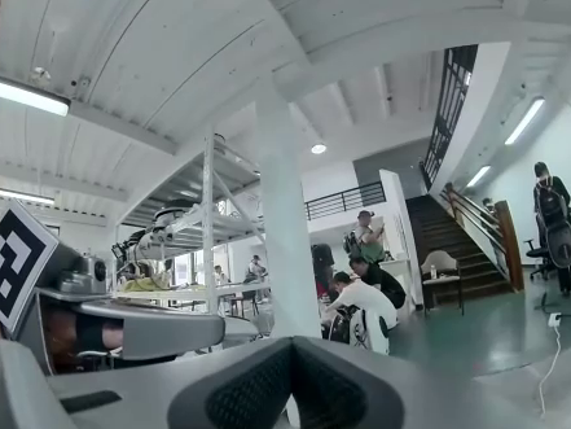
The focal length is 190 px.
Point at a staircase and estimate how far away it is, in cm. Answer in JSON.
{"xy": [470, 248], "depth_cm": 261.6}
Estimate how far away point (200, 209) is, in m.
0.942
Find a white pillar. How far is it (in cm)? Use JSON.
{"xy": [286, 228], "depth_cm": 116.2}
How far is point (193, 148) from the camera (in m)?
1.813
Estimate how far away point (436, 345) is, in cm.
117.9
